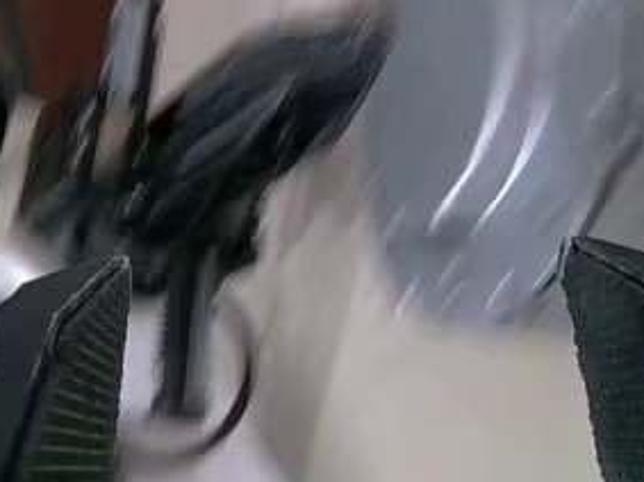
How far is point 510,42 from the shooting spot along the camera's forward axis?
5.11 inches

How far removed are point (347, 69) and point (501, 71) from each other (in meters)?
0.05

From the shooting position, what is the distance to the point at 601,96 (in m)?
0.12

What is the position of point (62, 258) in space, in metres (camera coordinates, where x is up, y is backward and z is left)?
(-0.004, -0.223, 0.065)

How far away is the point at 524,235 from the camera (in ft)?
0.45

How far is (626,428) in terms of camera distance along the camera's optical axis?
8.8cm

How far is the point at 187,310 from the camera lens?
22.7 centimetres

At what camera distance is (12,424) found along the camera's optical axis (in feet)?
0.21

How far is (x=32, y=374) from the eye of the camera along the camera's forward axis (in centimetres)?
7.0

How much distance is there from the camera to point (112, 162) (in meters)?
0.21

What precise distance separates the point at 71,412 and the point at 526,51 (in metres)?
0.09

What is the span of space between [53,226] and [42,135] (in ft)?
0.08

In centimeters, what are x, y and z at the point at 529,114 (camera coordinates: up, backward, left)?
(1.8, -13.0, -2.9)

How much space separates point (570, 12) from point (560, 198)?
0.03 m

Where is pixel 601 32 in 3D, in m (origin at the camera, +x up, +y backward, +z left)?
(0.029, -0.124, -0.038)

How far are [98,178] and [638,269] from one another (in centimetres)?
15.0

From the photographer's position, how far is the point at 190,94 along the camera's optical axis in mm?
214
